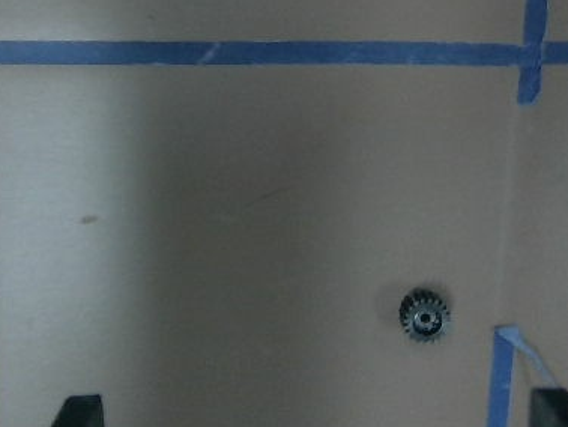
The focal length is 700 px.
In this wrist-cam shot, is the gear on the left or the right side of the fingers?
right
How much reach is still needed along the approach axis to get level with the gear in cm?
approximately 15.1 centimetres
